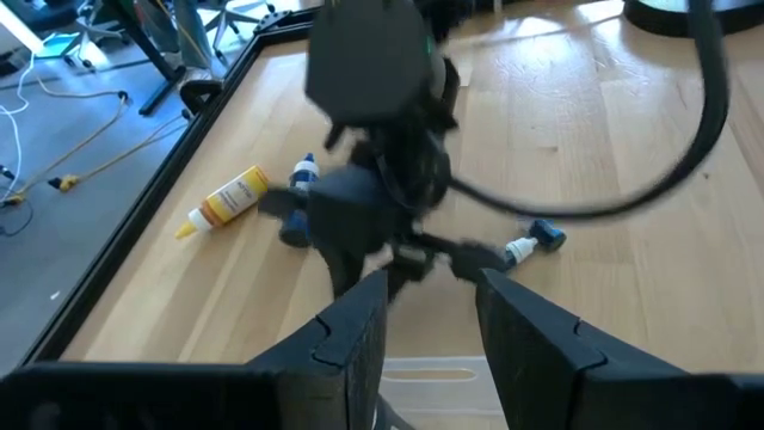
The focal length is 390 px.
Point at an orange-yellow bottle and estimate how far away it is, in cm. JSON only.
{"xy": [240, 192], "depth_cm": 43.3}
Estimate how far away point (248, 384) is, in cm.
3.5
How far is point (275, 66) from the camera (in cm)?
65.7
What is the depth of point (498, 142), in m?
0.411
